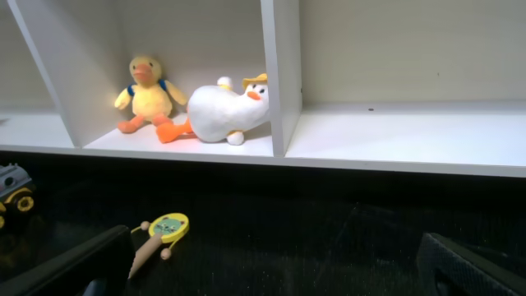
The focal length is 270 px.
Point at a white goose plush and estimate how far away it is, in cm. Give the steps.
Pixel: (227, 113)
Opposite edges: (210, 86), (215, 141)
Size in the image = √((215 - 210)² + (141 - 86)²) = 55 px
Physical size ≈ 7.5 cm
Depth = focal length · physical size / size in the image = 270 · 7.5 / 55 = 36.8 cm
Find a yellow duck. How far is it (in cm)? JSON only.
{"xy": [152, 104], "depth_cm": 44.8}
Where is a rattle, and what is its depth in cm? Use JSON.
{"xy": [168, 227], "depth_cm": 34.0}
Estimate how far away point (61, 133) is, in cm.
45.4
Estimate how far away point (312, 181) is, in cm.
42.3
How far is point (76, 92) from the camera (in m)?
0.395
